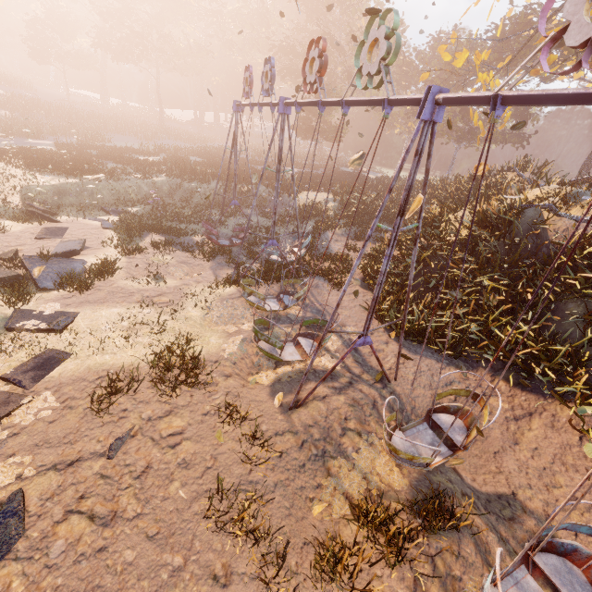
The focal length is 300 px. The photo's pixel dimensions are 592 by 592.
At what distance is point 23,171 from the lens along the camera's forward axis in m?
18.8

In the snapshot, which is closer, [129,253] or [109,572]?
[109,572]

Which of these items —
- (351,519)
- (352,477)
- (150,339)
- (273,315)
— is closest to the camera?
(351,519)

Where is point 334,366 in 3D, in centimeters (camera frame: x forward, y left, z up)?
(653, -85, -156)

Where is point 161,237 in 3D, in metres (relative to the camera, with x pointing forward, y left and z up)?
(14.60, 6.64, 2.90)

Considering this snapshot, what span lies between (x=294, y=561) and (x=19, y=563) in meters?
3.75

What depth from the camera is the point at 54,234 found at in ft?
43.3

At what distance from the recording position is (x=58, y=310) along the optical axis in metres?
8.68

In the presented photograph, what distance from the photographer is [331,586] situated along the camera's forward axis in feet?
13.9

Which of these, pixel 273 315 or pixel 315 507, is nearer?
pixel 315 507

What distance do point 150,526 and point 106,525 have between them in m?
0.63

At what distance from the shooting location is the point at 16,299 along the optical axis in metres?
8.62

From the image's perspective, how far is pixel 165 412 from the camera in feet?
20.4

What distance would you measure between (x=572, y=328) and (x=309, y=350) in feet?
23.2

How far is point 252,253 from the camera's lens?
14.8 metres

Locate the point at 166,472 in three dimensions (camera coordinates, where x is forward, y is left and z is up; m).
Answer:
(5.19, 2.26, -3.09)

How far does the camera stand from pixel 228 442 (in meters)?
5.80

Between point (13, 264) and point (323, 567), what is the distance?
13.1 metres

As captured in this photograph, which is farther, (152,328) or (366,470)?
(152,328)

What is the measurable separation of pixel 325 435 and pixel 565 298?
787cm

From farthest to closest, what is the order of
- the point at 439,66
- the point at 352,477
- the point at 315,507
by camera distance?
the point at 439,66
the point at 352,477
the point at 315,507

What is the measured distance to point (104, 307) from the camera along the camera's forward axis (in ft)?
29.8

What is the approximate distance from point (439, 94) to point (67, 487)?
8.29m
